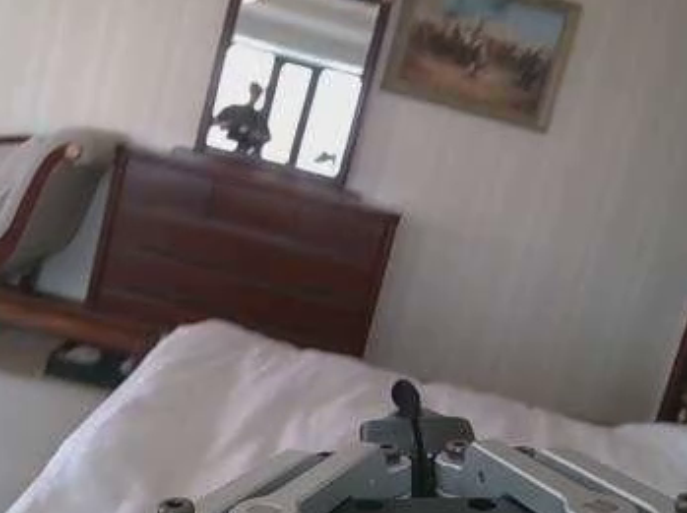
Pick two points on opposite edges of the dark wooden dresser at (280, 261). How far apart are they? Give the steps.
Actual span ≈ 113.0 cm
Opposite edges: (102, 224), (380, 282)
Apparent span = sqrt((380 - 102)^2 + (282 - 224)^2) = 284 px
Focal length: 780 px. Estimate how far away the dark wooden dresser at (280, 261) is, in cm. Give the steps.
Depth = focal length * actual span / apparent span = 780 * 113.0 / 284 = 310.4 cm
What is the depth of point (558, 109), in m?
3.614
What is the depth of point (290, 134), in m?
3.517
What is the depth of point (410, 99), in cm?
355.3
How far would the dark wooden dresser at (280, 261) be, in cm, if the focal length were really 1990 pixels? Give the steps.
Depth = focal length * actual span / apparent span = 1990 * 113.0 / 284 = 791.8 cm
